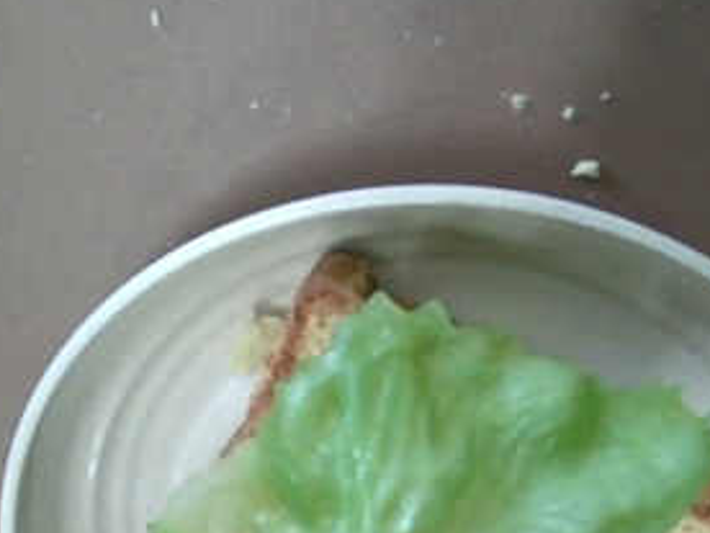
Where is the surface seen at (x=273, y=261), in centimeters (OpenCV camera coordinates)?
(-1.5, -0.1, 19.7)

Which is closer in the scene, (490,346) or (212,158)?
(490,346)

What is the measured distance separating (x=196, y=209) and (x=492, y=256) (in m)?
0.064

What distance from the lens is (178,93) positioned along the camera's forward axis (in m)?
0.208

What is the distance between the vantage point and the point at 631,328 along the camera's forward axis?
0.658 feet

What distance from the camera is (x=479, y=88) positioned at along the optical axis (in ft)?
0.648

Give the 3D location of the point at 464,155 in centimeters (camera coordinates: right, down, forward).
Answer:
(2.2, -2.2, 20.3)

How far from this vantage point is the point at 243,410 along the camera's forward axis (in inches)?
8.51

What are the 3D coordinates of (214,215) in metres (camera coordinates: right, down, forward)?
(-0.029, -0.010, 0.216)

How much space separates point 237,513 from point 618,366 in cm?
9.3

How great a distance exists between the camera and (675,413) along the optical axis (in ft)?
0.476

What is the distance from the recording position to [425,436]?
142 mm

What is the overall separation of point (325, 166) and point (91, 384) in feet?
0.216

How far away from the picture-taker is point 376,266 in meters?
0.201

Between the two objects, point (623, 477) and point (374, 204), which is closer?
point (623, 477)

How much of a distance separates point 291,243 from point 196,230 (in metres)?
0.033

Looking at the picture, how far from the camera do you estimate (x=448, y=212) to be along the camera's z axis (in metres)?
0.184

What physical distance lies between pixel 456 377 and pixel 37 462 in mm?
108

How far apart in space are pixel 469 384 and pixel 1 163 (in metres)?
0.123

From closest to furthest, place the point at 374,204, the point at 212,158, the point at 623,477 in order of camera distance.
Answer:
the point at 623,477
the point at 374,204
the point at 212,158

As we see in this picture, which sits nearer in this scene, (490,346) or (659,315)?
(490,346)

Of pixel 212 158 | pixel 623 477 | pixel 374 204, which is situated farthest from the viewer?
pixel 212 158

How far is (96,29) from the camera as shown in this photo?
20.7 centimetres
